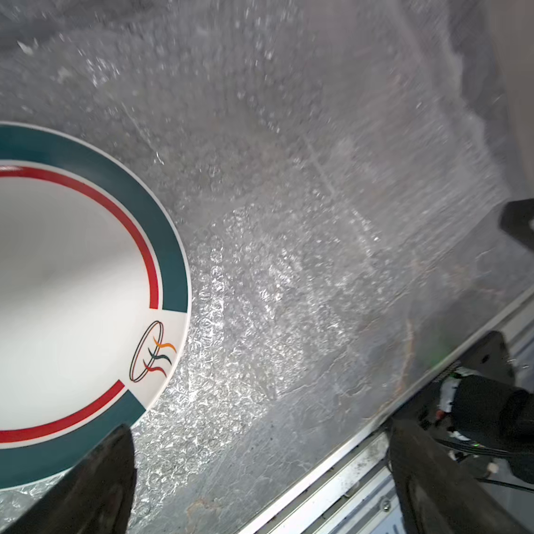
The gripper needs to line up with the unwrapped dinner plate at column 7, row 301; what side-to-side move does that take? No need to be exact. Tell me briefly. Around 6 inches to the left.
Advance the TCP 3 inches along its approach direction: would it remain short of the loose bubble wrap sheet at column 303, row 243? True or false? true
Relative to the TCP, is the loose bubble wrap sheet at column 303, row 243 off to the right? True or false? true
